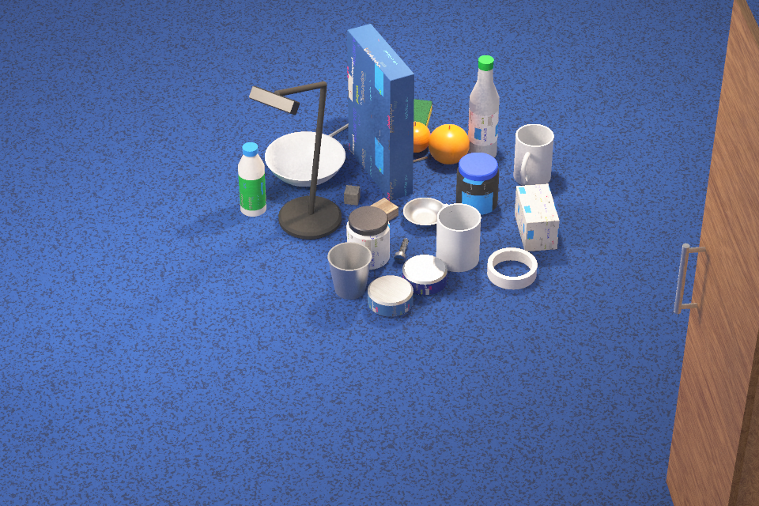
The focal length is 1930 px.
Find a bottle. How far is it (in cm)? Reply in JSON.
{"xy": [484, 111], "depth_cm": 385.2}
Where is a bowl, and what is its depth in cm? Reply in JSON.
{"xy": [422, 211], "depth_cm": 380.5}
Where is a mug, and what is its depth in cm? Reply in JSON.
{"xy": [533, 155], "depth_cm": 381.7}
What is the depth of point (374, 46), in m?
3.73
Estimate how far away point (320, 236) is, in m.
3.74
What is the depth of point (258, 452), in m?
3.31
